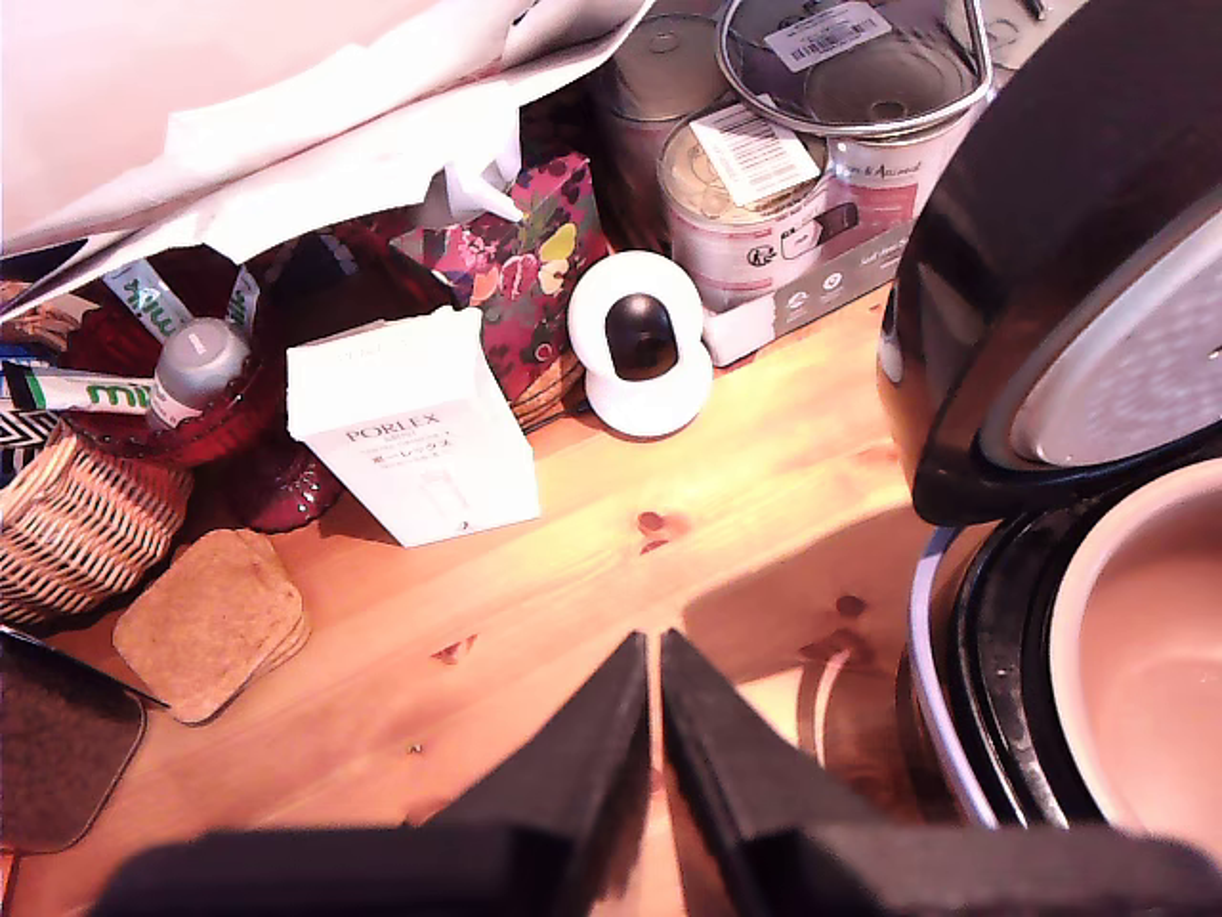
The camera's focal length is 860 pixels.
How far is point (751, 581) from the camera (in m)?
0.54
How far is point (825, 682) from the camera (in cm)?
50.2
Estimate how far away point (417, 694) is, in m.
0.54
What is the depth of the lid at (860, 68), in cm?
54.0
